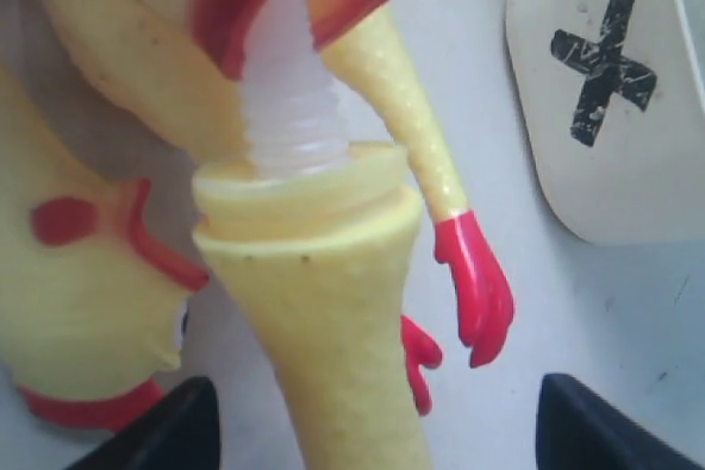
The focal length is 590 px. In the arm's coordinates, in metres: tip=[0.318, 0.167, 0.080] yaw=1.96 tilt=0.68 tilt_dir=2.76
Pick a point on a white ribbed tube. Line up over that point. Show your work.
White ribbed tube: at (298, 136)
Spot straight below the gripper: (376, 416)
Error right in the picture ≈ -0.029 m
Error up in the picture ≈ 0.048 m
Picture right, in the arm's axes = (cos(yaw), sin(yaw)) = (cos(1.96), sin(1.96)) = (-0.379, 0.925)
Picture up, in the arm's axes = (-sin(yaw), cos(yaw)) = (-0.925, -0.379)
Move = error right × picture right + error up × picture up = -0.029 × (-0.379, 0.925) + 0.048 × (-0.925, -0.379) = (-0.033, -0.045) m
Goal = tip + move = (0.318, 0.167) + (-0.033, -0.045) = (0.285, 0.122) m
Length of the move = √((-0.033)² + (-0.045)²) = 0.056 m
Lined up before moving (within 0.02 m)? 0.056 ≥ 0.02, so no
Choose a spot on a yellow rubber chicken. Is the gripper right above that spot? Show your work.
Yellow rubber chicken: at (93, 294)
Spot straight below the gripper: (376, 416)
Error right in the picture ≈ -0.048 m
Error up in the picture ≈ 0.025 m
Picture right, in the arm's axes = (cos(yaw), sin(yaw)) = (cos(1.96), sin(1.96)) = (-0.379, 0.925)
Picture up, in the arm's axes = (-sin(yaw), cos(yaw)) = (-0.925, -0.379)
Move = error right × picture right + error up × picture up = -0.048 × (-0.379, 0.925) + 0.025 × (-0.925, -0.379) = (-0.005, -0.054) m
Goal = tip + move = (0.318, 0.167) + (-0.005, -0.054) = (0.313, 0.113) m
Length of the move = √((-0.005)² + (-0.054)²) = 0.054 m
Lined up (within 0.02 m)? 0.054 ≥ 0.02, so no
